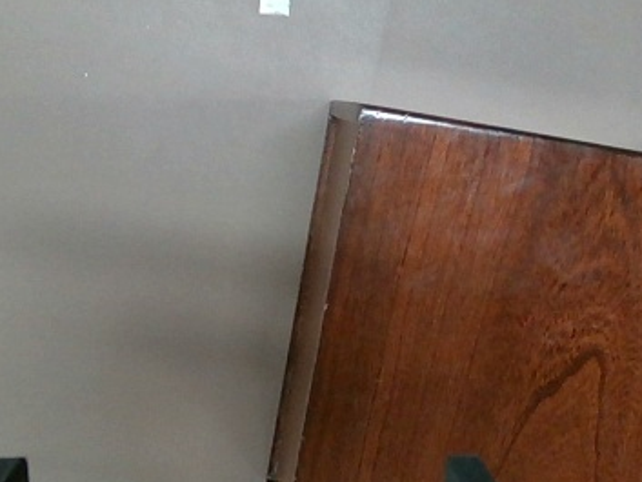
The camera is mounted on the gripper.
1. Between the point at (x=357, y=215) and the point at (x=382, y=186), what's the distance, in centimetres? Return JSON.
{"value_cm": 2.1}
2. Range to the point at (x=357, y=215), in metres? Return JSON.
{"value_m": 0.384}
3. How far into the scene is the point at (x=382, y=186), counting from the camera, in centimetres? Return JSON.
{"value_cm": 38.2}
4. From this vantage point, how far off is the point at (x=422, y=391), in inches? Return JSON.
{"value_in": 16.1}
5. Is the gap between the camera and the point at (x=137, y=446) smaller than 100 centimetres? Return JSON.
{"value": true}
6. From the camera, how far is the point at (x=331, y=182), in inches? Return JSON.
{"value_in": 18.6}
